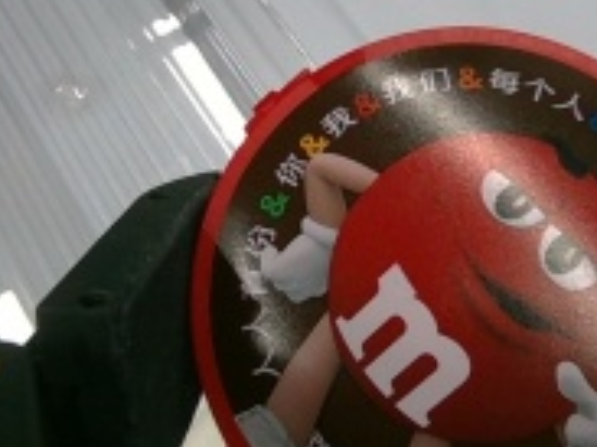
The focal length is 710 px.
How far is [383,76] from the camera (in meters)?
0.072

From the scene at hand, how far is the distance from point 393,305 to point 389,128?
1.8 cm

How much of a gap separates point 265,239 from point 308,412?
0.057 ft

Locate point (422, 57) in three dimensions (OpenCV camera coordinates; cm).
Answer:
(1.3, -1.7, 7.2)

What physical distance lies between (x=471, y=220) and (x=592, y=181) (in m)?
0.013

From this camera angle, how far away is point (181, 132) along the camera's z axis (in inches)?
12.95

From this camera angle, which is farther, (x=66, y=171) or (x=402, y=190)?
(x=66, y=171)

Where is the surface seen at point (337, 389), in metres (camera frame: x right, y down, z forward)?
(0.004, 0.016, 0.071)

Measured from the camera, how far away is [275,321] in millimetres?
72

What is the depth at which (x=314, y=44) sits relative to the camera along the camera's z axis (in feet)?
1.128

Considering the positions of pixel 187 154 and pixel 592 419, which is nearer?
pixel 592 419

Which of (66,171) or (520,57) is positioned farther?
(66,171)

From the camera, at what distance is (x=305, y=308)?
0.071 metres

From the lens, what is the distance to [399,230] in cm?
7.0

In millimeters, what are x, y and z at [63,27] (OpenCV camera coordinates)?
(-110, -94, 348)

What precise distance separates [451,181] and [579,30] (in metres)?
0.317

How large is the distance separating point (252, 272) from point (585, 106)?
0.038 m

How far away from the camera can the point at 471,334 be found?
0.069 meters

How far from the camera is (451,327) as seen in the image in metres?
0.069

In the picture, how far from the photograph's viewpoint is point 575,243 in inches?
2.69
